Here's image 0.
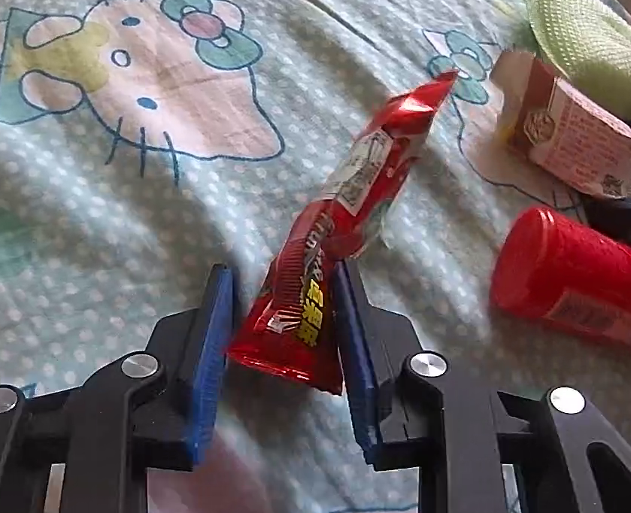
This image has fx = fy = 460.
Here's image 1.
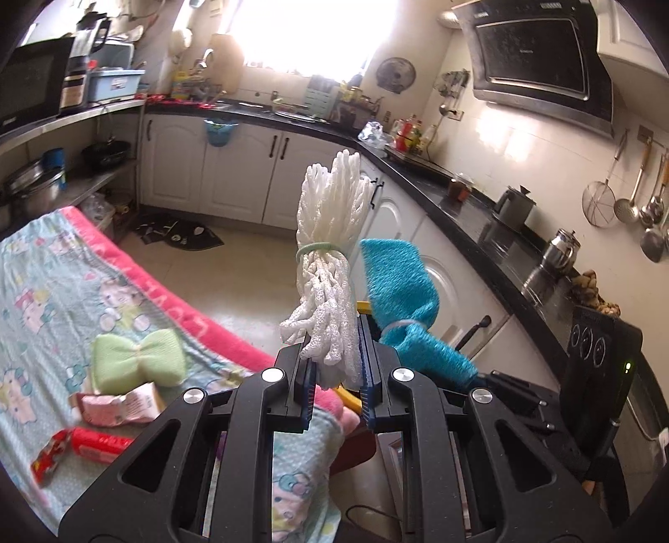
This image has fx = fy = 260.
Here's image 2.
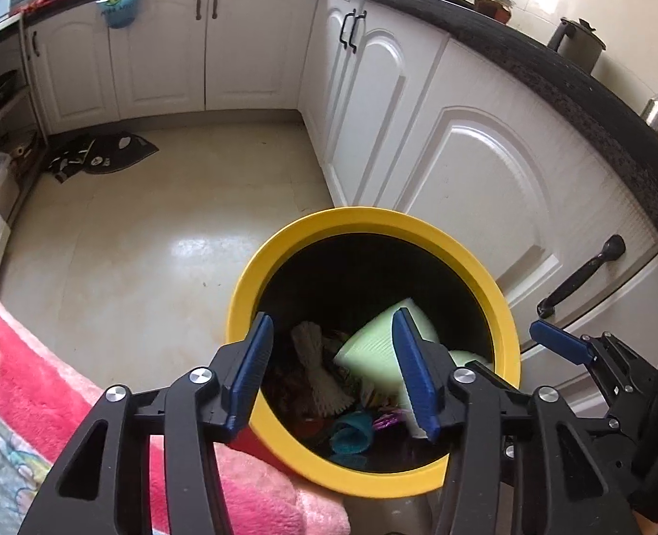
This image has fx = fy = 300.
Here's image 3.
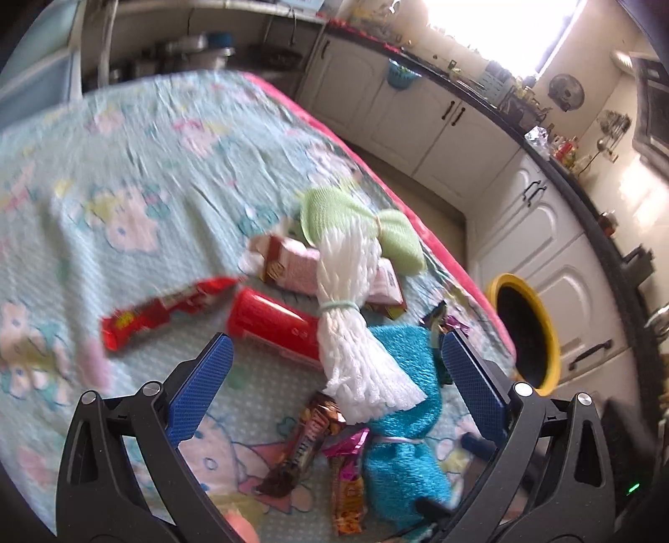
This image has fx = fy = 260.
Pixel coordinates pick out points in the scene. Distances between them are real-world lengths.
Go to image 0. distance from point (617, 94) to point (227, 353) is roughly one hundred ninety-eight millimetres
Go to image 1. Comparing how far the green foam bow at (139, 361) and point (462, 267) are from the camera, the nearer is the green foam bow at (139, 361).
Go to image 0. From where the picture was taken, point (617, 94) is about one hundred seventy-three millimetres away.
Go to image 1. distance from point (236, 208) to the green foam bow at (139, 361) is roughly one thousand three hundred forty-six millimetres
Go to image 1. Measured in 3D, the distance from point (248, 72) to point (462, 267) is one thousand eight hundred thirty-five millimetres.
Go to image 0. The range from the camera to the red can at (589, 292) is one hundred twenty-eight millimetres.
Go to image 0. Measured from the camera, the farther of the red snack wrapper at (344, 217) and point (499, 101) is point (499, 101).
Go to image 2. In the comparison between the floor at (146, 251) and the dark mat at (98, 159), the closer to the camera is the floor.
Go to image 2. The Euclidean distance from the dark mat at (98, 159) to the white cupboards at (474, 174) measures one thousand three hundred thirty millimetres.
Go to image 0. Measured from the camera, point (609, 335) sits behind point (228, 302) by twenty-six millimetres.
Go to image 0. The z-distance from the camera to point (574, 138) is one hundred fifty millimetres.
